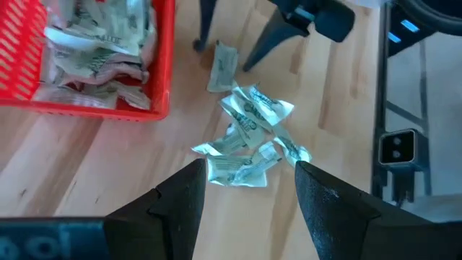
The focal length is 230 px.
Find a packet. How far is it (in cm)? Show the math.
Pixel: (275, 109)
Edge pixels: (248, 86), (284, 117)
Size in pixels = √((284 - 248)² + (117 - 86)²) = 48 px
Physical size ≈ 5.2 cm
Distance = focal length · physical size / size in pixels = 230 · 5.2 / 48 = 24.9 cm
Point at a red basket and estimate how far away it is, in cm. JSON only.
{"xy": [23, 13], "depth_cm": 17.8}
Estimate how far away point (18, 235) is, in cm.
3.5
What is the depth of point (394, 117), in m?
0.354
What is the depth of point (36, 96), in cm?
18.5
